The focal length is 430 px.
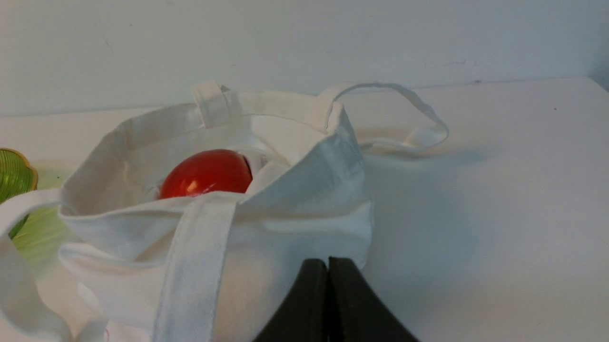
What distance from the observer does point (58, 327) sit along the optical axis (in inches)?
11.11

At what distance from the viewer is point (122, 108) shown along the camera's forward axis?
60.7 centimetres

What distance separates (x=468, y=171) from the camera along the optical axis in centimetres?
41.0

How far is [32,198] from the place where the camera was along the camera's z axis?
259 millimetres

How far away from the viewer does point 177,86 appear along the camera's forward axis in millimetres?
576

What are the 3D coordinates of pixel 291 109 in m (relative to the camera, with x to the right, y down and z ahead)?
(-0.018, -0.059, 0.366)

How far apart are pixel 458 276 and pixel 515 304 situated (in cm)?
4.0

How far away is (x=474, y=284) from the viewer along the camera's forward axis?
304mm

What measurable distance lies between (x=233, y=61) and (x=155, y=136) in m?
0.213

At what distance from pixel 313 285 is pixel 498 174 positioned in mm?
350

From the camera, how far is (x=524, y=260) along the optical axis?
1.040ft

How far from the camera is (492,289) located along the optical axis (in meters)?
0.299

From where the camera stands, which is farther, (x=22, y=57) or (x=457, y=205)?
(x=22, y=57)

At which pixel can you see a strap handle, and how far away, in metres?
[404, 114], 0.514 metres

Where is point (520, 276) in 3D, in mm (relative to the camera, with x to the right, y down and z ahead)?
(146, 69, 305)

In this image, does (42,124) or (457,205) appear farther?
(42,124)

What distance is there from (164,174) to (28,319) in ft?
0.492

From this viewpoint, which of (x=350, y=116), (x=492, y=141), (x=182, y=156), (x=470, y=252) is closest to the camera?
(x=470, y=252)
